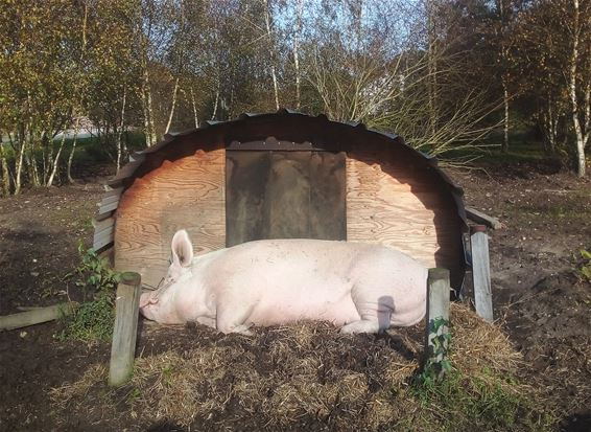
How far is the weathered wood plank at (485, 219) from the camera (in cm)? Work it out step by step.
Endpoints: (464, 210), (501, 227)
True size: about 41.5 cm
Size in the image = sqrt((501 - 464)^2 + (227 - 210)^2) = 41 px
Focal length: about 580 px
Distance = focal length * true size / size in the image = 580 * 41.5 / 41 = 587.1 cm
